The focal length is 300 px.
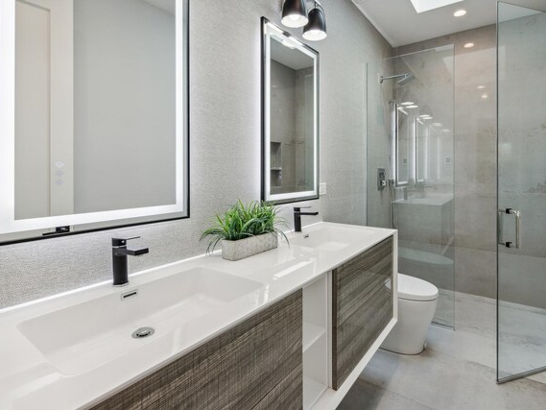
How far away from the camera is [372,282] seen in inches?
59.0

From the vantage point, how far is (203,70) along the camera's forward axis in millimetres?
1320

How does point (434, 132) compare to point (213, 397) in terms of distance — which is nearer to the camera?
point (213, 397)

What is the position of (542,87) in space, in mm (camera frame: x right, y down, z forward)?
(1856, -805, 2027)

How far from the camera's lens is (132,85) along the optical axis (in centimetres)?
111

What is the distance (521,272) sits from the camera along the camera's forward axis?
2050mm

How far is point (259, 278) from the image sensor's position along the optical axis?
1.01 m

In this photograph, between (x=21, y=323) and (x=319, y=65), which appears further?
(x=319, y=65)

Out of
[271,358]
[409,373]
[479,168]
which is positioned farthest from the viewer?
[479,168]

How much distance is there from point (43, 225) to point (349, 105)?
228cm

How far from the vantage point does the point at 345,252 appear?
4.31 feet

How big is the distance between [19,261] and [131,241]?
0.32 metres

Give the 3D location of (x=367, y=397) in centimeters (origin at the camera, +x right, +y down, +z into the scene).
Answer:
(54, 109, 169)

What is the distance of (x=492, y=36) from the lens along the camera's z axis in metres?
2.86

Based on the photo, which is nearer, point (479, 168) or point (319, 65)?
point (319, 65)

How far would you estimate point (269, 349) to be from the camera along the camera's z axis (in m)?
0.85

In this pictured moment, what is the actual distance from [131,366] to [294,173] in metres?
1.48

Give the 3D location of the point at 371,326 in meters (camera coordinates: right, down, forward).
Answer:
(0.50, 0.61, 1.51)

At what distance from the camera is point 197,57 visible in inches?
50.8

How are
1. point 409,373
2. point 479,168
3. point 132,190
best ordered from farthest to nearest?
point 479,168, point 409,373, point 132,190

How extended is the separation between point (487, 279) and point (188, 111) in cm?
319

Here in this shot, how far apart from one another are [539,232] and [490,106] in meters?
1.41

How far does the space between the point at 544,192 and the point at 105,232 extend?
2654 mm
